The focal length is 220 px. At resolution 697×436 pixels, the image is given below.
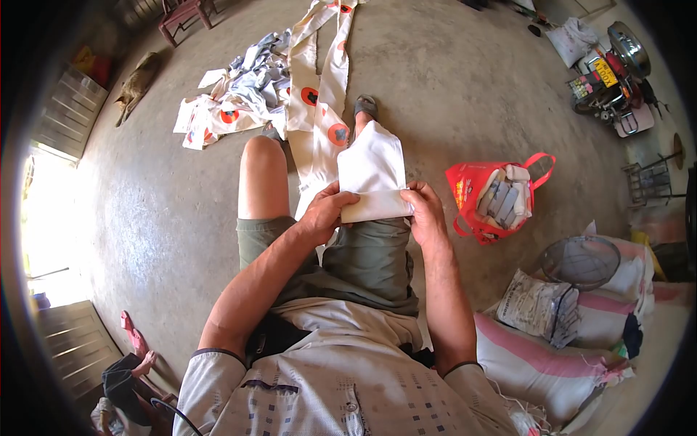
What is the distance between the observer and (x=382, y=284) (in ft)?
1.351

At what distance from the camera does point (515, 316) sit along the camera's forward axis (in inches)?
30.82

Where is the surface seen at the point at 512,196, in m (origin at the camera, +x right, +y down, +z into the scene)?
(0.549, -0.090, 0.690)

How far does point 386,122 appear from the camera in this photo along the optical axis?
898mm

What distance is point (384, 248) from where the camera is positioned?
1.372ft

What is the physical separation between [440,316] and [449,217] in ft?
2.029

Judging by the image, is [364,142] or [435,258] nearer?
[435,258]

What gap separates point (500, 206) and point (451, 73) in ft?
2.738

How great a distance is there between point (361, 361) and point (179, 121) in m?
1.230

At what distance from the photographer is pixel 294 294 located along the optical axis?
0.385 meters

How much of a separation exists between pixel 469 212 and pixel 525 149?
0.786 meters

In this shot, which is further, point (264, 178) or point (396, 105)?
point (396, 105)

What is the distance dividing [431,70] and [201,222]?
135.9 cm

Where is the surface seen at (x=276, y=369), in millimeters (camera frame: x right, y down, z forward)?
(-124, 209, 246)

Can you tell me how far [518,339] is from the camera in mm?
705

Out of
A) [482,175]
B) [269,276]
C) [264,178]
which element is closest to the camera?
[269,276]

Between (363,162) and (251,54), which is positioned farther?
(251,54)

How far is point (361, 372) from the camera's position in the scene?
0.260m

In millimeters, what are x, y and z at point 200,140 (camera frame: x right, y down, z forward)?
(-727, -357, 746)

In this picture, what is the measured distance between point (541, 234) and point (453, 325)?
3.591 feet

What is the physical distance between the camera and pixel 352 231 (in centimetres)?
44.1

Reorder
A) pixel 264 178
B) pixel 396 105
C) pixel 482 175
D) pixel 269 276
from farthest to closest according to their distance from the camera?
pixel 396 105 → pixel 482 175 → pixel 264 178 → pixel 269 276

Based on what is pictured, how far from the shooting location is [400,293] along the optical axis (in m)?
0.429
